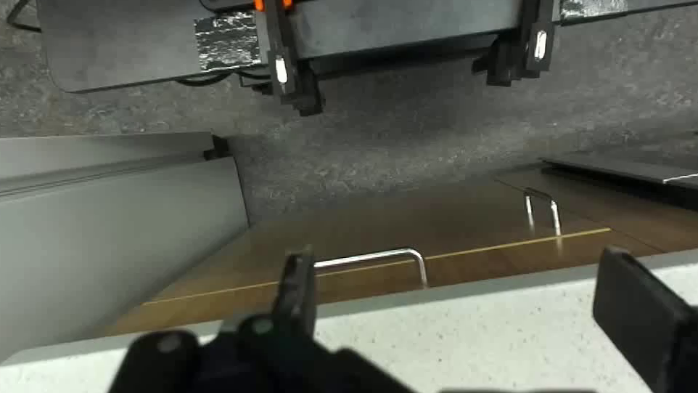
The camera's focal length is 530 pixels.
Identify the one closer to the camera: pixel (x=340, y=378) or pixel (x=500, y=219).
pixel (x=340, y=378)
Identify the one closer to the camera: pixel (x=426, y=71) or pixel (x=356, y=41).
pixel (x=356, y=41)
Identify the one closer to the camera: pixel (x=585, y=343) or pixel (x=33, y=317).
pixel (x=585, y=343)
